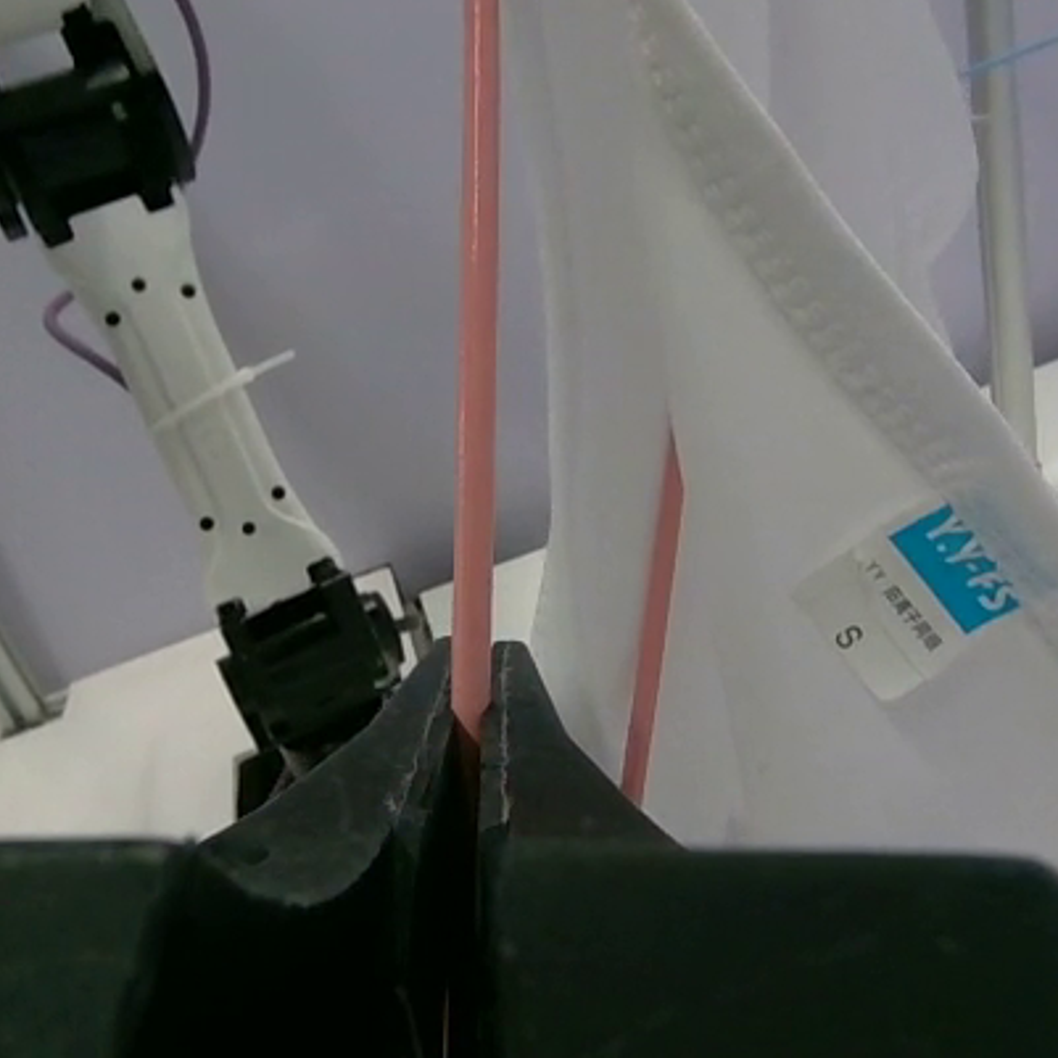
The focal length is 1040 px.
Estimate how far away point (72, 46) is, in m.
0.443
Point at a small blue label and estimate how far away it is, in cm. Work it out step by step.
Position in the image: (945, 552)
Edge pixels: (931, 589), (984, 549)
Span in pixels = √((984 − 931)² + (589 − 549)²) = 66 px
Actual span ≈ 1.0 cm
Distance = focal length × actual span ÷ span in pixels = 1040 × 1.0 ÷ 66 = 15.8 cm
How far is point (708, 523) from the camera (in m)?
0.165
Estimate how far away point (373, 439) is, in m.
0.791
